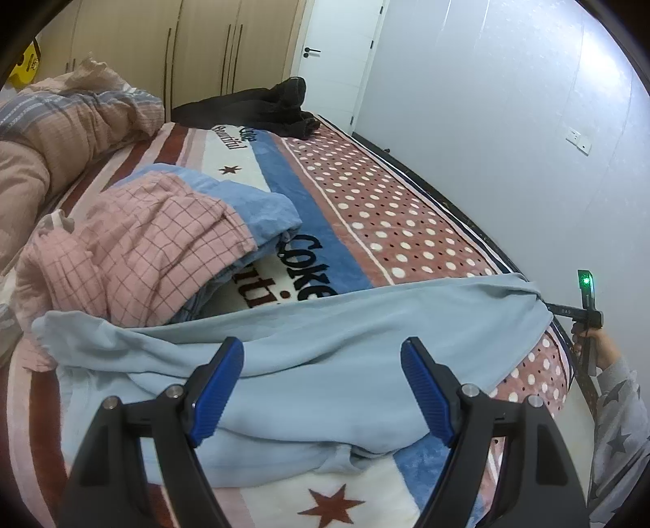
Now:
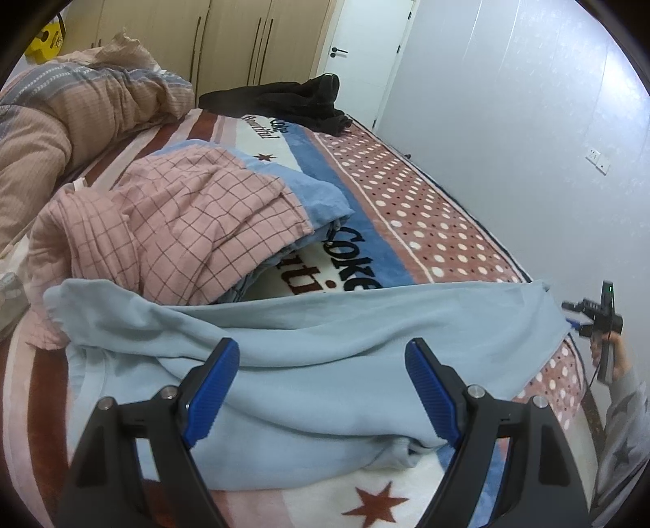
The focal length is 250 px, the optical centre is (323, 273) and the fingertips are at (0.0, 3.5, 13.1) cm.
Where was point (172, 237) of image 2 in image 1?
[127, 268]
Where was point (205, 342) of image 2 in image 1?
[164, 358]
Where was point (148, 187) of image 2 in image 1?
[109, 221]
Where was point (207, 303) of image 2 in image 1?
[162, 324]
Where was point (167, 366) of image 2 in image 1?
[137, 380]
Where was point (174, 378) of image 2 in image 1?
[144, 390]
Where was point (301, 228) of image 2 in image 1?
[242, 247]
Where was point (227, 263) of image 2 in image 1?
[173, 288]
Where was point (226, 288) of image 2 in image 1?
[175, 310]
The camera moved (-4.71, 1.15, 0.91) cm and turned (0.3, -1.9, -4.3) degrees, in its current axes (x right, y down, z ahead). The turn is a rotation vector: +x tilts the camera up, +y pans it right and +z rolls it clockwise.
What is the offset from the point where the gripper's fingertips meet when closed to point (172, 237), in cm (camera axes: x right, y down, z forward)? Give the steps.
In image 1: (127, 268)
Lens distortion: too large to triangulate
Depth ≈ 16.2 cm
Right of the camera ≈ -11.4 cm
Down from the camera ≈ -2.8 cm
Offset = (right, down, depth) - fingertips = (-11.4, -2.8, 16.2) - (0.0, 3.5, 13.1) = (-11.4, -6.3, 3.1) cm
Would the fingertips close on that exact spot? no
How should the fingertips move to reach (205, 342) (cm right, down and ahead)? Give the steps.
In image 1: (164, 358)
Lens distortion: too large to triangulate
Depth ≈ 16.8 cm
Right of the camera ≈ -8.9 cm
Down from the camera ≈ 5.2 cm
Offset = (right, down, depth) - fingertips = (-8.9, 5.2, 16.8) - (0.0, 3.5, 13.1) = (-8.9, 1.7, 3.7) cm
Would the fingertips close on that exact spot? no
